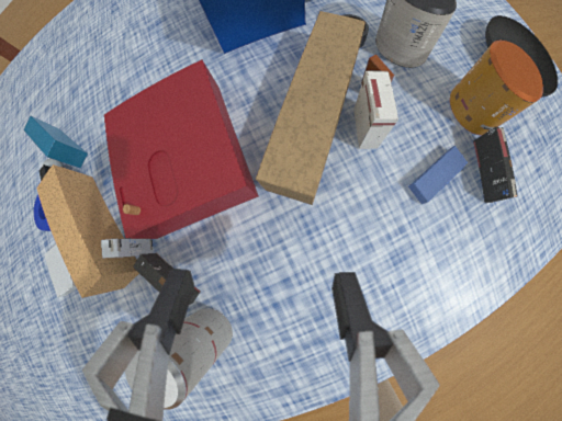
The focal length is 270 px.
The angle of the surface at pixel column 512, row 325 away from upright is 90°.
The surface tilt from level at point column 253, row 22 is 90°.
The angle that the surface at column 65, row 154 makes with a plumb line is 0°.
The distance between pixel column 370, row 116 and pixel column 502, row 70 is 145mm.
